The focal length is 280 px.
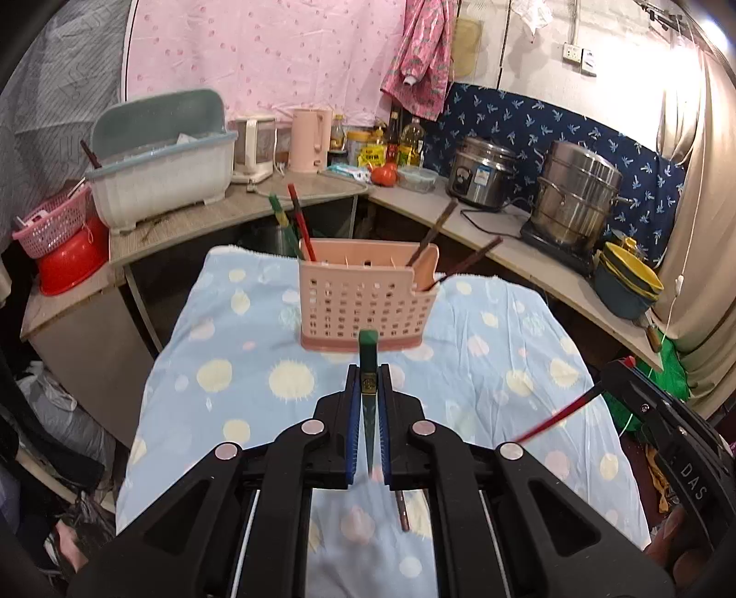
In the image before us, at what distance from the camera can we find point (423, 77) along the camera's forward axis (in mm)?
1001

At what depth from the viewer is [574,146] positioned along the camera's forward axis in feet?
1.884

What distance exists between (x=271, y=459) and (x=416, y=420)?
4.7 cm

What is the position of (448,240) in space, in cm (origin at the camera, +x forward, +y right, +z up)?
(84.8, 24.7, 18.1)

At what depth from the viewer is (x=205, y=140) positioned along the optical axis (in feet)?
1.629

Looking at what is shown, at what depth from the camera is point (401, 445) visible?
7.3cm

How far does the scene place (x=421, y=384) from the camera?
373mm

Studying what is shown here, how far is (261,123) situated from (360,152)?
455 mm

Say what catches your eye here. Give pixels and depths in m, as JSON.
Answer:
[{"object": "pink utensil caddy", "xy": [366, 301], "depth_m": 0.354}, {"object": "green chopstick", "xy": [368, 364], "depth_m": 0.115}, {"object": "light blue cloth", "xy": [483, 368], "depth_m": 0.402}]

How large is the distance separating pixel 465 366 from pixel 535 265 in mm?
477

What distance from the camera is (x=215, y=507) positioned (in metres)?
0.043

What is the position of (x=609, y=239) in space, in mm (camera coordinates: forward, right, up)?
(795, 946, 234)

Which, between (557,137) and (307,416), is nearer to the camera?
(307,416)

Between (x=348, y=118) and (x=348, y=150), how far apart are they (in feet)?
0.687

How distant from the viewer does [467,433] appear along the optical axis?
0.319 meters

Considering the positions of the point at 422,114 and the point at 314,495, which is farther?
the point at 422,114

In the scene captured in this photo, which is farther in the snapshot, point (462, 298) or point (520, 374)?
point (462, 298)

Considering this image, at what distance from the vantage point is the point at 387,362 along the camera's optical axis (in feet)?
1.301
